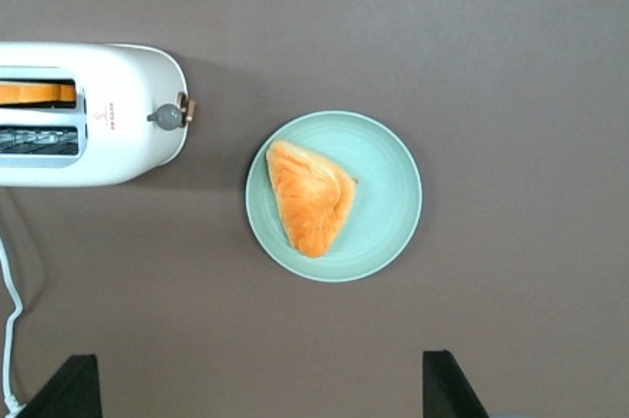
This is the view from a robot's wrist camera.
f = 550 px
Pick left or right: which side of the hand is the toaster on in the photo?
[A] left
[B] right
[A]
Assuming the fingertips can cover 20 centimeters in a straight line, is the button too far for them to reach?
[A] No
[B] Yes
[B]
Hey, if I want the gripper to keep clear of the toaster, should it head down or up in the picture?
[A] down
[B] up
[A]
